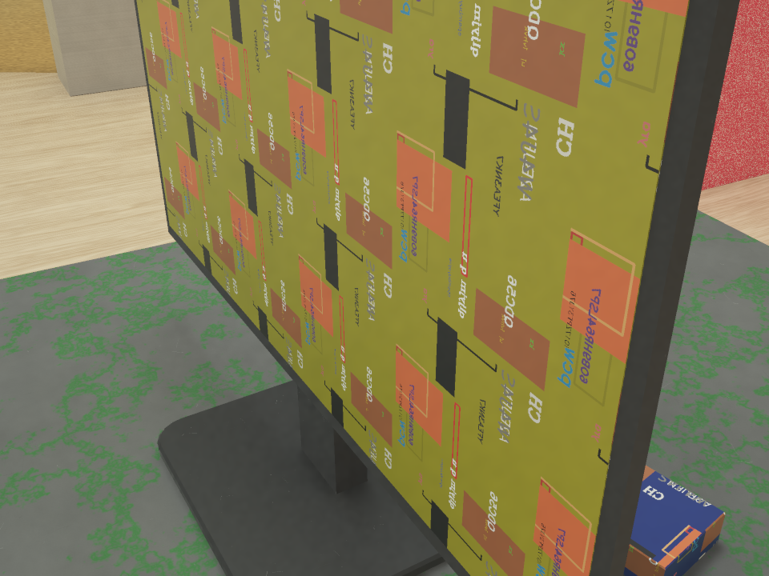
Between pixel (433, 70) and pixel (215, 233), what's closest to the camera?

Pixel (433, 70).

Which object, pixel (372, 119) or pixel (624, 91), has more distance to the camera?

That would be pixel (372, 119).

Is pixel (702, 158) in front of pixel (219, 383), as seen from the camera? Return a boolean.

true

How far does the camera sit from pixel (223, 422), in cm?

Close to 65.5cm.

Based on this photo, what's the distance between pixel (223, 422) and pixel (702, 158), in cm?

Close to 49.2cm.

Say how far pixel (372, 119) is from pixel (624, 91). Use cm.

15.5cm or so.

